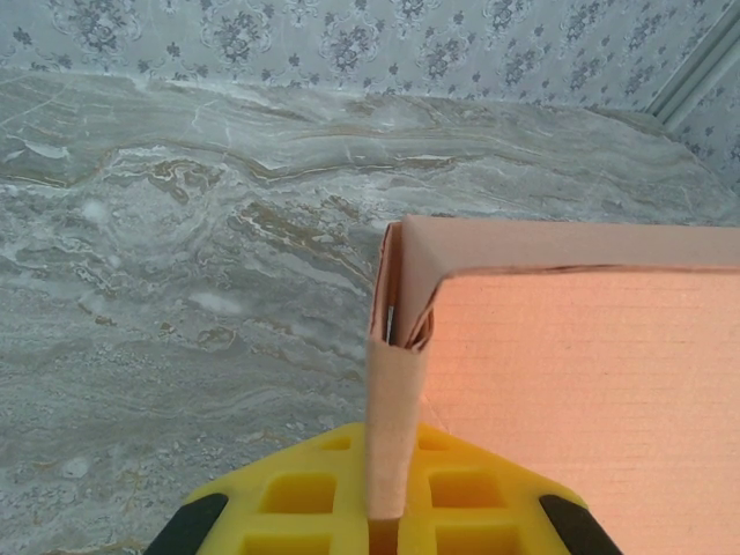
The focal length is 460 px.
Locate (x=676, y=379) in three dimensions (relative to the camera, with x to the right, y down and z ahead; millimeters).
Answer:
(68, 23, 101)

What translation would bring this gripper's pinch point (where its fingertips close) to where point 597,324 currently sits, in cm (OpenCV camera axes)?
(4.4, -2.6, 0.0)

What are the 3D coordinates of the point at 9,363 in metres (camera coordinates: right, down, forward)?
(-0.193, 0.045, 0.237)

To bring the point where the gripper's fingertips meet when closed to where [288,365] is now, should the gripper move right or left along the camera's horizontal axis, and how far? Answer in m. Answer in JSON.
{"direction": "left", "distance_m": 0.055}

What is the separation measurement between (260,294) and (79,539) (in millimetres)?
159

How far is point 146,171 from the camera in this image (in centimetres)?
34.4

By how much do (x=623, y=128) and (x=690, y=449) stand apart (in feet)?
2.10

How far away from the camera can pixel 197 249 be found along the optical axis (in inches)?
12.35

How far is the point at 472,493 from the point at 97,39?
1.581ft

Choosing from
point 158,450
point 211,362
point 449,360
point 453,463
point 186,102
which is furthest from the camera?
point 186,102

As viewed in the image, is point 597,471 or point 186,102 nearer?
point 597,471

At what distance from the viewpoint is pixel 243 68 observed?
0.46 m

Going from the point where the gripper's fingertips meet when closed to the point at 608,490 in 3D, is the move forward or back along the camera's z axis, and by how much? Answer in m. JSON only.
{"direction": "forward", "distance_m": 0.022}

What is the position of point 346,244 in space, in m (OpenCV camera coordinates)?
(-0.023, -0.026, 0.354)

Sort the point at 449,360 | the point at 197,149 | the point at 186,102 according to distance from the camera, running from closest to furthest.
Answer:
the point at 449,360 → the point at 197,149 → the point at 186,102

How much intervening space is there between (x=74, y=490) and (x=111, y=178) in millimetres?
217

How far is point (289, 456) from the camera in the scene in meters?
0.07

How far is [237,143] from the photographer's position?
39.1 cm

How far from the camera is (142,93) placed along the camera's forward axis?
397mm

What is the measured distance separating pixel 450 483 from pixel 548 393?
4.0cm

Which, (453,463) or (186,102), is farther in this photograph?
(186,102)

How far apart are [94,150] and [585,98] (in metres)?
0.64

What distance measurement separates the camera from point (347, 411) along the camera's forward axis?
0.896 feet

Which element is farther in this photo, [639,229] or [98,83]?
[98,83]

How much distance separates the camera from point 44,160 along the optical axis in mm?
324

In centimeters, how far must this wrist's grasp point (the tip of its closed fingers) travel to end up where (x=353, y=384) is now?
19.5

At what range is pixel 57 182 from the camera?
315 mm
